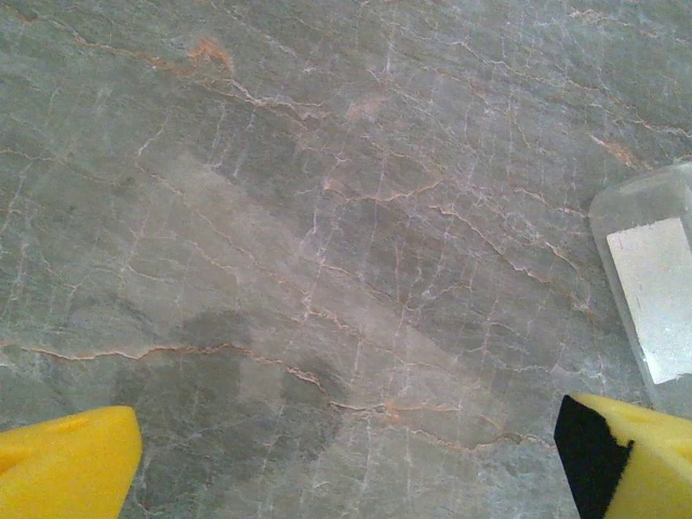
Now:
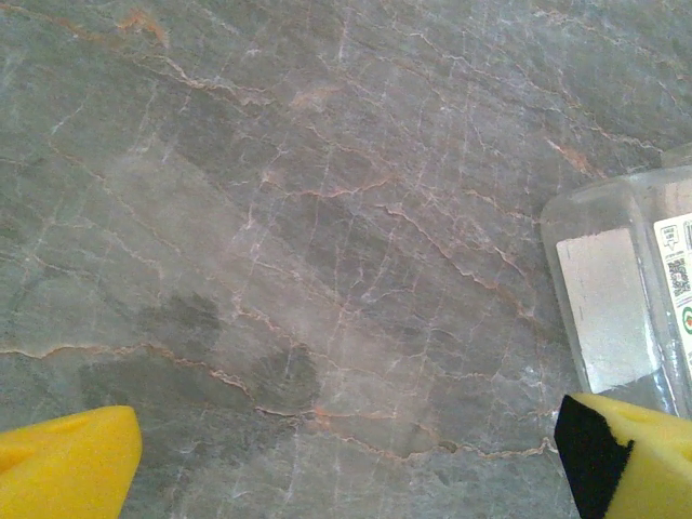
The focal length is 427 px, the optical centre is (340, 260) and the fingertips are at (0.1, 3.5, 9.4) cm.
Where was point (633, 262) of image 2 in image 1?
[687, 251]
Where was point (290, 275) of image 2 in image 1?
[354, 275]
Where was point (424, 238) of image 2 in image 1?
[477, 236]
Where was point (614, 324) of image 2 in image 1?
[672, 313]
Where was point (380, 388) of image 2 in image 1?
[444, 382]
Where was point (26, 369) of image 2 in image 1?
[125, 369]
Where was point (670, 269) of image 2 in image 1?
out of view
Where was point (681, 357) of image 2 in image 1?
out of view
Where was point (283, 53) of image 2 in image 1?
[336, 69]
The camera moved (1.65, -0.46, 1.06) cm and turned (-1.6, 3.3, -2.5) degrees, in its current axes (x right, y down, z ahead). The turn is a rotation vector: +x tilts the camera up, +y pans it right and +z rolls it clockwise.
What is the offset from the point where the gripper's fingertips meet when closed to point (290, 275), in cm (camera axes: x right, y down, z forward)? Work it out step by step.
Match in image 1: (354, 275)
Lens distortion: small
Without the rotation = (354, 275) rotated by (1.6, -3.3, 2.5) degrees = (329, 263)
Disparity in x = 329 - 290 = 39 px
Pixels from centre = 329 - 340 = -11 px
Depth = (focal length · move right - pixels from centre · move ahead) / disparity = (427 · 1.65 - (-11) · 1.06) / 39 = (704.55 - (-11.66)) / 39 = 716.21 / 39 = 18.4 cm
Right of the camera = (x - centre x) · depth / focal length = (290 - 340) · 18.4 / 427 = -2.2 cm
Down from the camera = (y - centre y) · depth / focal length = (275 - 260) · 18.4 / 427 = 0.6 cm
From the fingertips = (right, down, depth) - fingertips = (-2.2, 0.6, 18.4) - (0.1, 3.5, 9.4) = (-2.3, -2.9, 9.0) cm
Is that point where the fingertips would close? no
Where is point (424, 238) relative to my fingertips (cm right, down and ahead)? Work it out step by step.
Match in image 1: (477, 236)
Lens distortion: small
Without the rotation = (477, 236) rotated by (1.6, -3.3, 2.5) degrees = (452, 230)
Disparity in x = 452 - 424 = 28 px
Pixels from centre = 452 - 340 = 112 px
Depth = (focal length · move right - pixels from centre · move ahead) / disparity = (427 · 1.65 - 112 · 1.06) / 28 = (704.55 - 118.72) / 28 = 585.83 / 28 = 20.9 cm
Right of the camera = (x - centre x) · depth / focal length = (424 - 340) · 20.9 / 427 = 4.1 cm
Down from the camera = (y - centre y) · depth / focal length = (238 - 260) · 20.9 / 427 = -1.1 cm
From the fingertips = (right, down, depth) - fingertips = (4.1, -1.1, 20.9) - (0.1, 3.5, 9.4) = (4.0, -4.6, 11.5) cm
Is that point where the fingertips would close? no
